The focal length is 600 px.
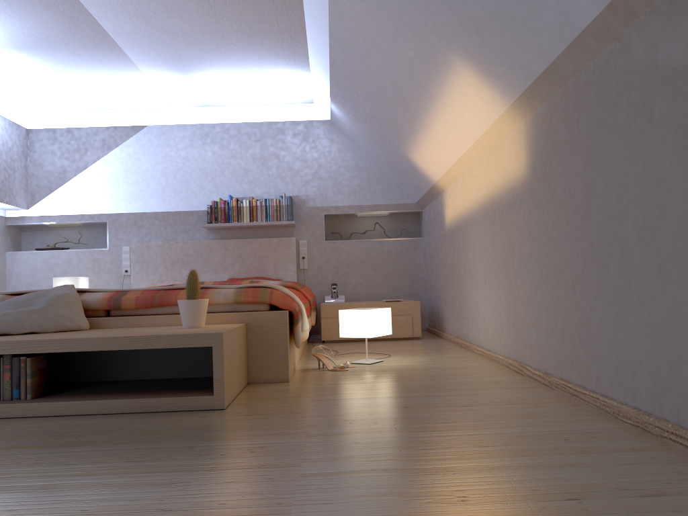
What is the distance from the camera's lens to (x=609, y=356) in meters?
2.07

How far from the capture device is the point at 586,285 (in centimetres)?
223

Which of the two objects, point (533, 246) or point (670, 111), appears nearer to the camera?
point (670, 111)

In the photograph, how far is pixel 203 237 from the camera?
6067mm

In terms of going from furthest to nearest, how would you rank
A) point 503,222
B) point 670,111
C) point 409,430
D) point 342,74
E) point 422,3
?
point 342,74
point 503,222
point 422,3
point 409,430
point 670,111

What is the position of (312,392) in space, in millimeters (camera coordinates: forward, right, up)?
(2702, -145, -608)

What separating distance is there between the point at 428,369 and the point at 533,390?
82 cm

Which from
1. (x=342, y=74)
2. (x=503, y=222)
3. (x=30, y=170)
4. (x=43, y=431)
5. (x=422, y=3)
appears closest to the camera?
(x=43, y=431)

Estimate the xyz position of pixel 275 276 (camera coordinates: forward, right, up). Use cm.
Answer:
(596, -69, -18)

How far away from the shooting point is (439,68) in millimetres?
3149

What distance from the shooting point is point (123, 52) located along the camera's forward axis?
15.4 feet

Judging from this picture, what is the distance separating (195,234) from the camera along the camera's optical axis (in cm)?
607

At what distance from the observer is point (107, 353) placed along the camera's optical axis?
2909mm

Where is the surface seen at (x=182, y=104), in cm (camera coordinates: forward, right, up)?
(604, -164, 156)

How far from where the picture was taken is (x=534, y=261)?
110 inches

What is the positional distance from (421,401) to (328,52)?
2.95 m

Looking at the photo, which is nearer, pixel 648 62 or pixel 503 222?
pixel 648 62

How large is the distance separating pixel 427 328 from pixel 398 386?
3.23m

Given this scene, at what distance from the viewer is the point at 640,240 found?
72.0 inches

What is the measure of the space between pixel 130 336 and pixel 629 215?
1.87 meters

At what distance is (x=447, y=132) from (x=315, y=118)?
2.62 meters

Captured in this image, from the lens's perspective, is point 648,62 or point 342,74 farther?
point 342,74

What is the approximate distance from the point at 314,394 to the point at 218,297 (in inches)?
32.2
